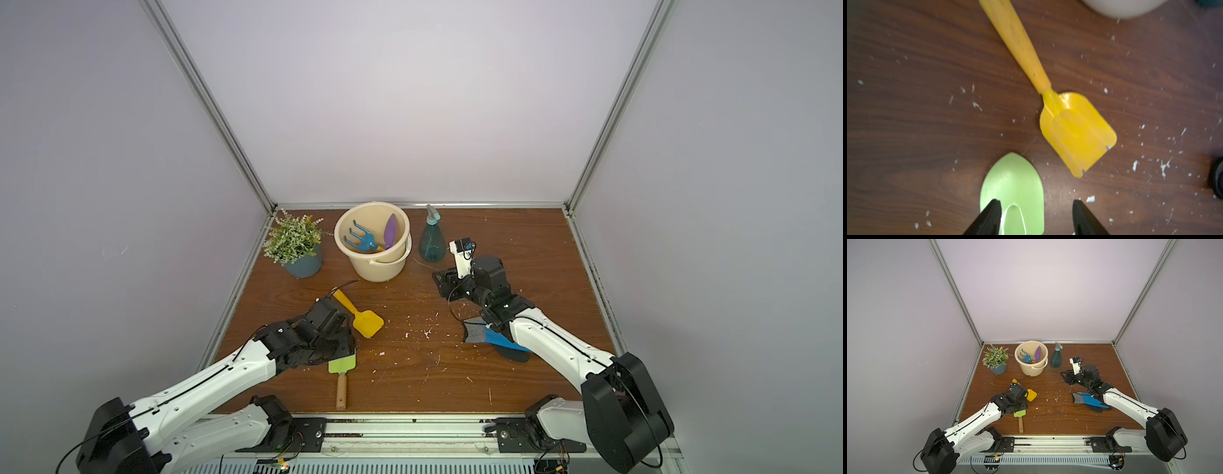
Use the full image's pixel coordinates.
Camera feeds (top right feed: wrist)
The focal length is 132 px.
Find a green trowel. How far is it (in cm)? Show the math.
Location: (1011, 189)
Edges: (980, 193), (1043, 193)
Apparent span = 1043 - 980 = 63 px
Real span ≈ 7.4 cm
Depth = focal length * real span / apparent span = 132 * 7.4 / 63 = 15.5 cm
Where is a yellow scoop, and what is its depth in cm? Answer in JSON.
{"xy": [1074, 129], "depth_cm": 16.9}
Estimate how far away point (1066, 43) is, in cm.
17.2
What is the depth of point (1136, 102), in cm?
19.9
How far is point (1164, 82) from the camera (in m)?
0.21
